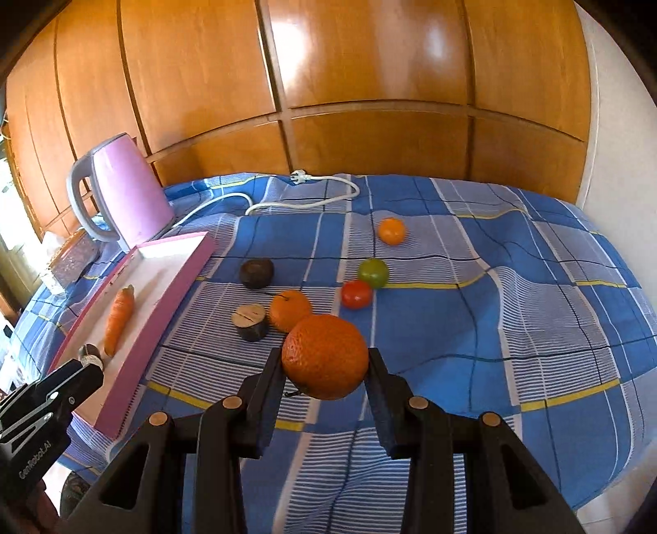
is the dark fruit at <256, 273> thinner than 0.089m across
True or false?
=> True.
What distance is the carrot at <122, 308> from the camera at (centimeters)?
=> About 25.2cm from the camera.
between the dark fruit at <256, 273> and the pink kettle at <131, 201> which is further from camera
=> The pink kettle is the more distant one.
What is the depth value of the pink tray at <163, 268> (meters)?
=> 0.338m, roughly.
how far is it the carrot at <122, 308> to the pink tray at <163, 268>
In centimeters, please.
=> I'd say 10.4cm.
